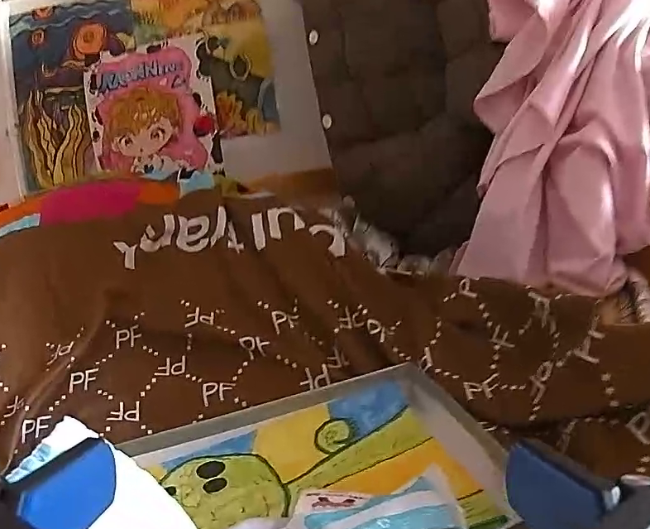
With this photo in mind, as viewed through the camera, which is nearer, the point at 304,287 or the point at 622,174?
the point at 622,174

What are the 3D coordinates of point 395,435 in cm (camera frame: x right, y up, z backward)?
(6.0, -14.3, -50.1)

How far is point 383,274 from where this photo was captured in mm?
702

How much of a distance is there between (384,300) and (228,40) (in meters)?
0.77

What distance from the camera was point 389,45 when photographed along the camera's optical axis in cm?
85.0

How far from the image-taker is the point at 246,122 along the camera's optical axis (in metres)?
1.23

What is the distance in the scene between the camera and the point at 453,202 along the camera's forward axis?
2.642 feet

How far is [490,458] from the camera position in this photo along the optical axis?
39.9cm

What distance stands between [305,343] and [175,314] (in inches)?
6.10

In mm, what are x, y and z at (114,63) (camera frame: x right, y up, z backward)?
(-422, 410, -1145)

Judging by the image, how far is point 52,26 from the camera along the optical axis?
1108 millimetres

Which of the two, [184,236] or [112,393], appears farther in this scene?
[184,236]

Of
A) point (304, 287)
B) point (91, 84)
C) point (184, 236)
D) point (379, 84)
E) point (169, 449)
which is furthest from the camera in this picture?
point (91, 84)

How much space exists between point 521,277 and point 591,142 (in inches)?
5.54

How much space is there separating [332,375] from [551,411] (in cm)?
23.7

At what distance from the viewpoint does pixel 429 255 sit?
0.85m

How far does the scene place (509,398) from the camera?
0.47 meters

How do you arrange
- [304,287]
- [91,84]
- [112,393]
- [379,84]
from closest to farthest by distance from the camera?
[112,393], [304,287], [379,84], [91,84]

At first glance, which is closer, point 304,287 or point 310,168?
point 304,287

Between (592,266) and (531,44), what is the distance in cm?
26.7

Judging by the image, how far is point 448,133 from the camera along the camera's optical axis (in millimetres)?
777

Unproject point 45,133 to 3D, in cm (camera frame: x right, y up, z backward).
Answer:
(-56.6, 27.2, -114.1)

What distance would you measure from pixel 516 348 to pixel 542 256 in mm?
93
